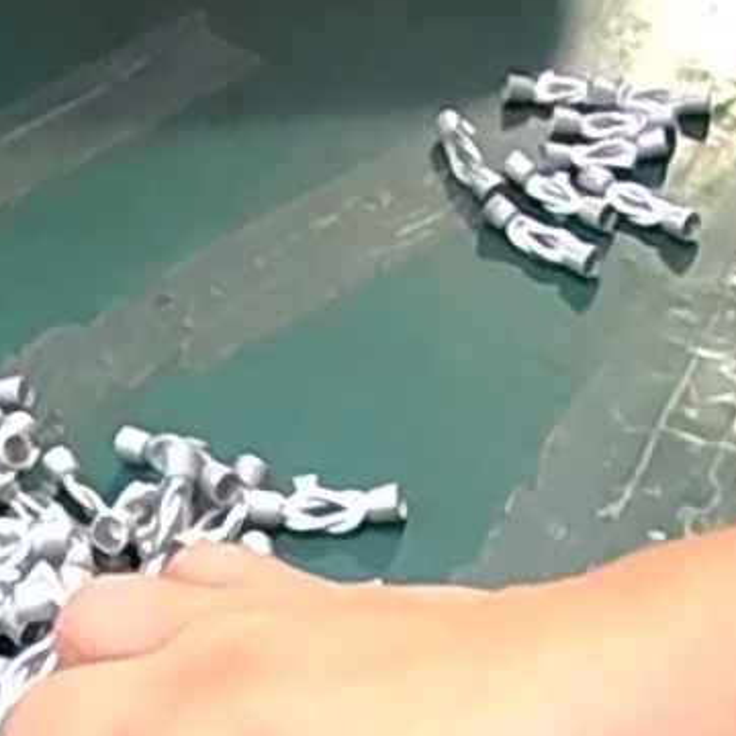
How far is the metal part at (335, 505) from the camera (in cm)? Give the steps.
Opposite edges: (244, 504), (406, 504)
Actual size ~ 3.9 cm
Apparent size = 406 - 244 = 162 px
Focal length ~ 1450 px
Depth = focal length * actual size / apparent size = 1450 * 3.9 / 162 = 34.9 cm
